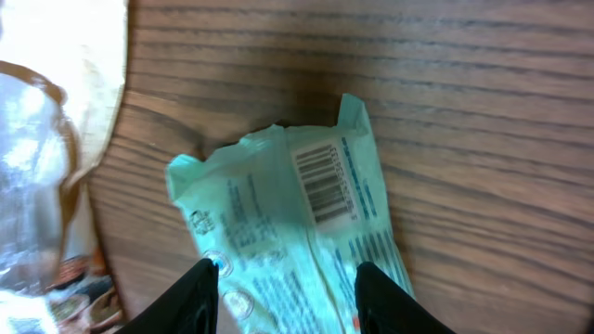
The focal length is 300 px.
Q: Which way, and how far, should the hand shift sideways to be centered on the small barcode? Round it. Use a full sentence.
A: The side-to-side move that centers the gripper on the small barcode is 1 centimetre to the right.
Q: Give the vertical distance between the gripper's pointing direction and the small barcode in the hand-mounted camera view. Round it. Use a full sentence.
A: Looking through the wrist camera, the vertical separation between the gripper's forward line and the small barcode is 3 centimetres up.
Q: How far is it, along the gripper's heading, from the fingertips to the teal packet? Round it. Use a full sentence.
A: Along the tool axis, the teal packet sits beyond the tool tip by 2 centimetres.
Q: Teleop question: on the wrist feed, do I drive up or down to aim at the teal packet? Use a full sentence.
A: Seen from the hand camera, aiming at the teal packet calls for a shift up.
